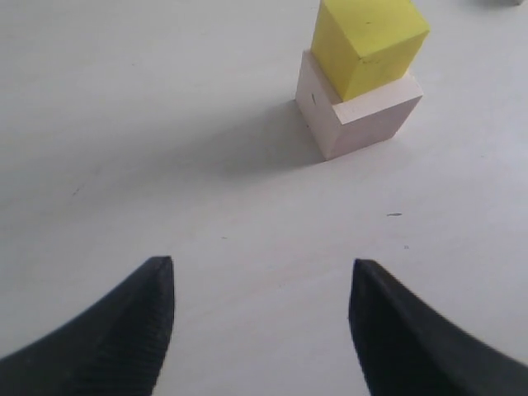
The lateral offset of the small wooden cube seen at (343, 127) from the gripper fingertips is 2.7 in right.
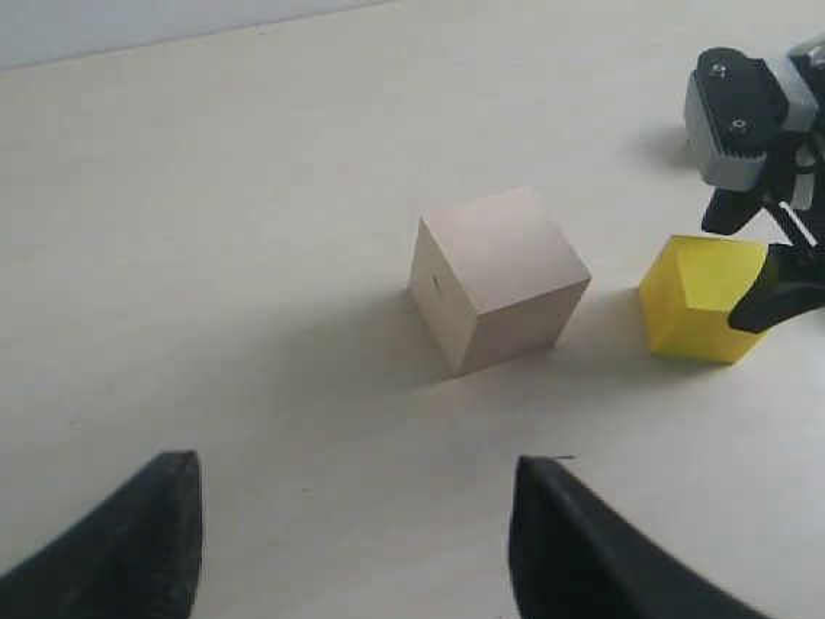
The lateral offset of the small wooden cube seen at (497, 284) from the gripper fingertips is 3.2 in right.
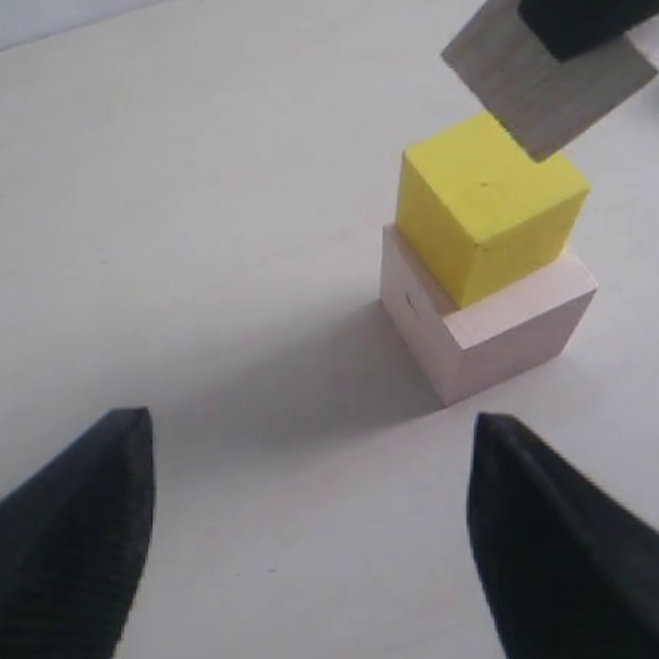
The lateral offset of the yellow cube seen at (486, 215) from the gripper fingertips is 2.9 in right.
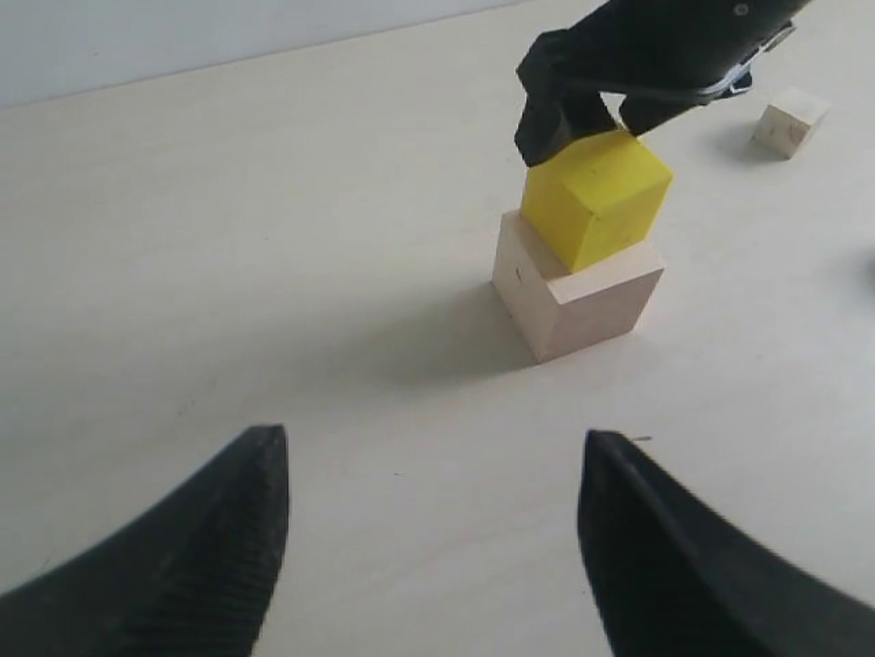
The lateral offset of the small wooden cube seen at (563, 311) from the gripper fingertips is 3.1 in right.
